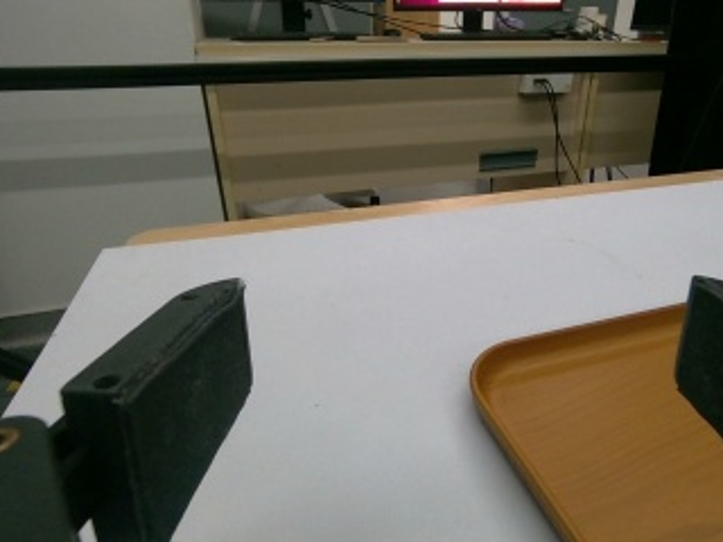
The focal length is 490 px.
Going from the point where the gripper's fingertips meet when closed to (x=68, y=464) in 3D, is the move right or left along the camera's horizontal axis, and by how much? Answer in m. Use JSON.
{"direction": "left", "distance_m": 0.056}

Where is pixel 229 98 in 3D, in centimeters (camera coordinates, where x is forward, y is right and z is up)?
(129.1, -33.5, 44.3)

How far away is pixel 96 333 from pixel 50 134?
3.749ft

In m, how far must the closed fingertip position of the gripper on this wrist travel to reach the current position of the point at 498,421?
0.099

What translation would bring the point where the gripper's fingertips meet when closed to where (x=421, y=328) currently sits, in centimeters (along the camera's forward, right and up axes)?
(16.5, 1.4, -2.5)

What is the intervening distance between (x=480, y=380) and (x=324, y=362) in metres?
0.080

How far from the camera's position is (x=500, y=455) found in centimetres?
19.0

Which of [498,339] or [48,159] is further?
[48,159]

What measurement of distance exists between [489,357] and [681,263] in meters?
0.207

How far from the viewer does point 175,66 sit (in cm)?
97.7

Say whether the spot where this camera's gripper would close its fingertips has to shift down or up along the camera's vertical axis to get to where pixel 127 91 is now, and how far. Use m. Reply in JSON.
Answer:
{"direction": "up", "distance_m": 0.433}

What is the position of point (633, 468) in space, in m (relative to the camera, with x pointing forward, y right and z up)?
(0.176, 0.103, -0.075)

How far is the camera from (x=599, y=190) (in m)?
0.546

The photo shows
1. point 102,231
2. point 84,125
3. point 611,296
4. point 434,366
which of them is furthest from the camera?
point 102,231

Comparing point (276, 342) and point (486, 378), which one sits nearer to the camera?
point (486, 378)

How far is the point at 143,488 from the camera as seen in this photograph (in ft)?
0.214

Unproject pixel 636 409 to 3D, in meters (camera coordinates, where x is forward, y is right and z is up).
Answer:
(0.203, 0.120, -0.061)

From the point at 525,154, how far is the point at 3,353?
1.465 metres

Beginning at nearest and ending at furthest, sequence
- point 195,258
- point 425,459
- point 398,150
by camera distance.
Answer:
point 425,459 < point 195,258 < point 398,150

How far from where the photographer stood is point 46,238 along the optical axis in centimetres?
130.6

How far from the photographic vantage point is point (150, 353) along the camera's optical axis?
0.232ft

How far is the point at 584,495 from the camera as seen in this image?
168 mm

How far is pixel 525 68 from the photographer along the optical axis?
1.135 m

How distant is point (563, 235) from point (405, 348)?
0.205 m

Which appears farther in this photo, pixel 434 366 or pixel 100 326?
pixel 100 326

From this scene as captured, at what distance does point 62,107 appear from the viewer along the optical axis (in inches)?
47.13
